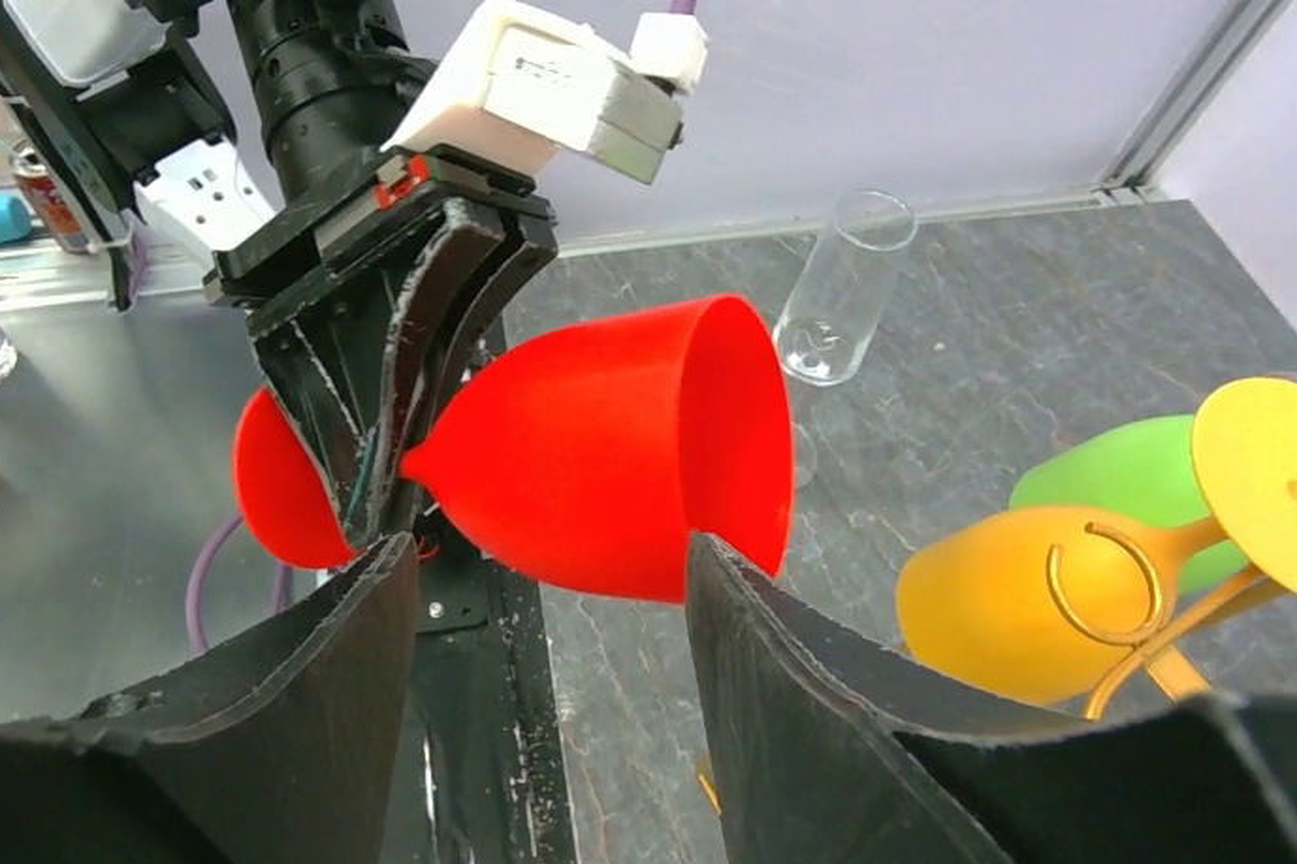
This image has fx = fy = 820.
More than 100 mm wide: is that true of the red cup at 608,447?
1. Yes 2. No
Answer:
2
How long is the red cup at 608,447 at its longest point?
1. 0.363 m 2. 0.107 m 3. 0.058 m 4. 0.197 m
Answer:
2
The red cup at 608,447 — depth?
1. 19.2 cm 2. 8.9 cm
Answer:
1
